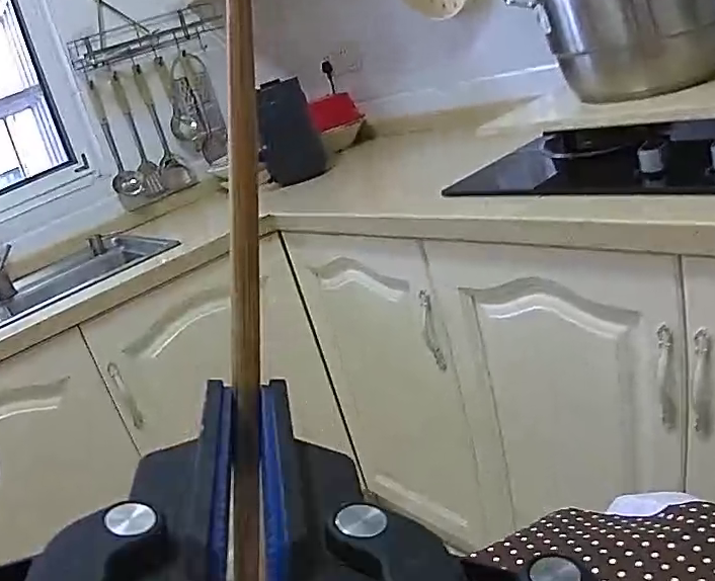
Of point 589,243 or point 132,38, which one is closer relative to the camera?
point 589,243

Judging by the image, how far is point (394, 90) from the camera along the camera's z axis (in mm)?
1623

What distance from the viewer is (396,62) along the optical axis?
1566 mm

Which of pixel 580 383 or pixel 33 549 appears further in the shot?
pixel 33 549

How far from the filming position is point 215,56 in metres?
1.672

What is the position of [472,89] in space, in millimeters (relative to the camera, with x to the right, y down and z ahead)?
(286, -471, 1425)

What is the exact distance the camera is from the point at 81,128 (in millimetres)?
1514

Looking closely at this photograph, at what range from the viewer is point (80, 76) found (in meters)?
1.454

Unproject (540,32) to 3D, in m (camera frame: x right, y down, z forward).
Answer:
(0.404, -0.528, 1.200)

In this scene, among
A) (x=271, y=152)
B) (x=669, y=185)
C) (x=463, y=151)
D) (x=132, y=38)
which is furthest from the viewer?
(x=132, y=38)

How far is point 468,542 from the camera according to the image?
3.895 feet

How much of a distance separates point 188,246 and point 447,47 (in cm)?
78.7

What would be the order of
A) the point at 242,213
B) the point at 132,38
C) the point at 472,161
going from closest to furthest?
the point at 242,213 → the point at 472,161 → the point at 132,38

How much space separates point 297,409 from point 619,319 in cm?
78.4

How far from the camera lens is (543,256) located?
2.419ft

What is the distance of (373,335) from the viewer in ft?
3.697

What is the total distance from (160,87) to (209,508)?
169.1 cm

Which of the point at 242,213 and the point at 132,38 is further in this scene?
the point at 132,38

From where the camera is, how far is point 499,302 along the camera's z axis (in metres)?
0.833

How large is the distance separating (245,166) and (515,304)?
70.9cm

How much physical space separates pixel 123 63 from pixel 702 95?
1409 millimetres

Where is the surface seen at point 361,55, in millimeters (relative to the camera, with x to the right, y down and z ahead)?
(24, -648, 1647)

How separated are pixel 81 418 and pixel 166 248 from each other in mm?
378
